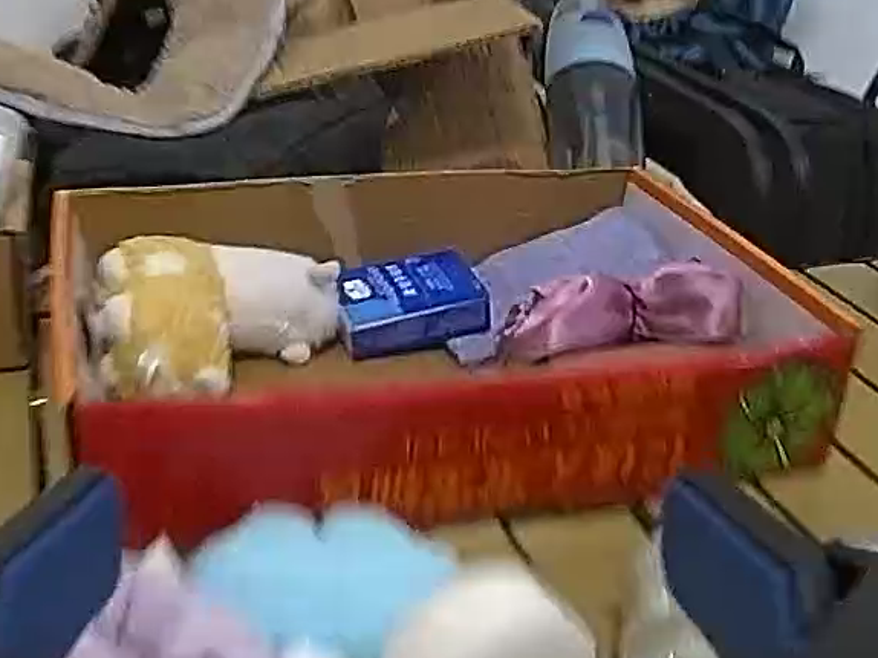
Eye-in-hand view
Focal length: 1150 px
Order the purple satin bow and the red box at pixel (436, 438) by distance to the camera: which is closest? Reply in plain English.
I'd say the red box.
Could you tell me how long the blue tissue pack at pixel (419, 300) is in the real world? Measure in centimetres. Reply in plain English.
I'd say 7.3 centimeters.
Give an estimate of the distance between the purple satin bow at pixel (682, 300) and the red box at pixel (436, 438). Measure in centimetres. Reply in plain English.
17.8 centimeters
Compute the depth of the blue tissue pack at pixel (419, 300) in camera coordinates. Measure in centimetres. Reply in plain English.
It's about 56.7 centimeters away.
